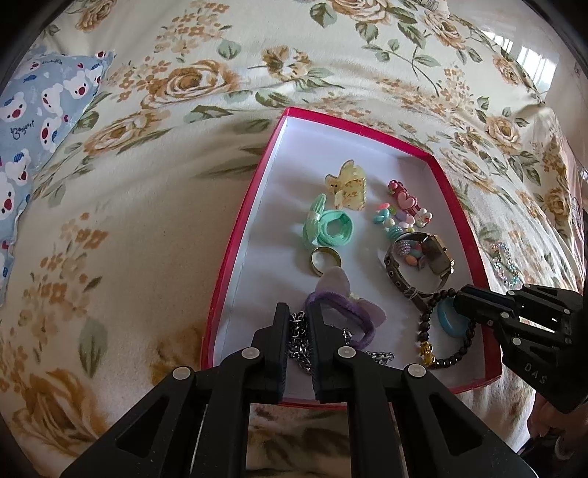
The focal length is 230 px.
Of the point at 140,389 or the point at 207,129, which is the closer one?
the point at 140,389

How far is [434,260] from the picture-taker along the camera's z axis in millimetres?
171

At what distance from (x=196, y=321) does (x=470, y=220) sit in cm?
32.7

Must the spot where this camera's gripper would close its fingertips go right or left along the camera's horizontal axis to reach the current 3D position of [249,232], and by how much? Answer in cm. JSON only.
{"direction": "left", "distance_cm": 3.5}

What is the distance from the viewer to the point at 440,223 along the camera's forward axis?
21.1 centimetres

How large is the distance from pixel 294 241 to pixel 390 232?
3.38 inches

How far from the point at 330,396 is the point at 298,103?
0.410 m

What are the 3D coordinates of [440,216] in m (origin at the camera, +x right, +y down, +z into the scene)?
(0.160, -0.040, 0.217)

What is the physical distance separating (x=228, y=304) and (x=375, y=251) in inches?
4.69

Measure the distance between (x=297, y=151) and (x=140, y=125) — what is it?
0.875 feet

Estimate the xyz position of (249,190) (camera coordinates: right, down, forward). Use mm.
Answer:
(-33, -41, 147)

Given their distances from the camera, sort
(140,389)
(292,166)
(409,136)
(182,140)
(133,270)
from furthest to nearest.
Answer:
(409,136) → (182,140) → (292,166) → (133,270) → (140,389)

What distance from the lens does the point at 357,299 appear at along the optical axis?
0.428 ft

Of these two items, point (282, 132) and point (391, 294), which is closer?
point (391, 294)

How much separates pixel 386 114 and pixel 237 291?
1.349 ft

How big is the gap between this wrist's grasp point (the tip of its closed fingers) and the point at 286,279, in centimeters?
2.6

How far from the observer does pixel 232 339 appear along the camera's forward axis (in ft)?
0.398

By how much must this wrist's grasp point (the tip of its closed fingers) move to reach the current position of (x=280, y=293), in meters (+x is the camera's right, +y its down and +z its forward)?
(-0.011, -0.008, 0.012)

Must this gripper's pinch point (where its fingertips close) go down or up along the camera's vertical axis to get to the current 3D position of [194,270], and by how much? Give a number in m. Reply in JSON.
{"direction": "up", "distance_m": 0.022}

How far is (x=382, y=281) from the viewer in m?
0.162

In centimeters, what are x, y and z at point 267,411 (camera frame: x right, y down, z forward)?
(-1.8, 9.2, 10.6)

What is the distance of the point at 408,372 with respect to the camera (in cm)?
6.4

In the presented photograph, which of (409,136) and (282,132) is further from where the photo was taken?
(409,136)

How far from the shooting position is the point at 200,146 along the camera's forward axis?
22.6 cm

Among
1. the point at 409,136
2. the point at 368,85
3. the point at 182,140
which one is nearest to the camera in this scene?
the point at 182,140

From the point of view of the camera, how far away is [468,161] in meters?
0.321

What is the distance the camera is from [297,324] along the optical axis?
0.403 feet
